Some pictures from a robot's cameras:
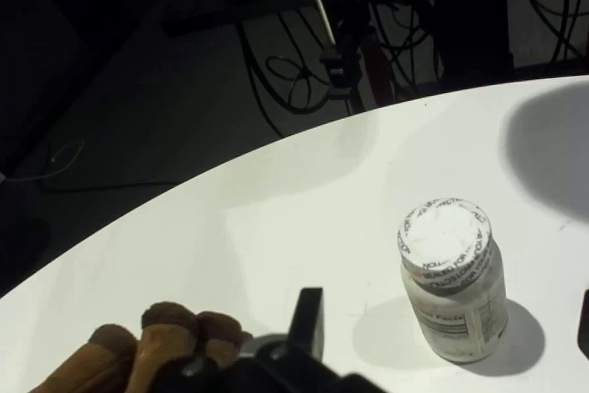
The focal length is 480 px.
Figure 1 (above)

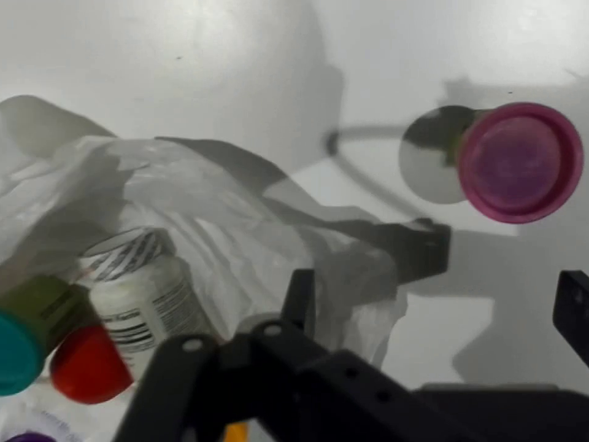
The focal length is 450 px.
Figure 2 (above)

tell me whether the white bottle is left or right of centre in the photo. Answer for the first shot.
Right
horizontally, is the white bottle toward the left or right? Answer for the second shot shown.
Left
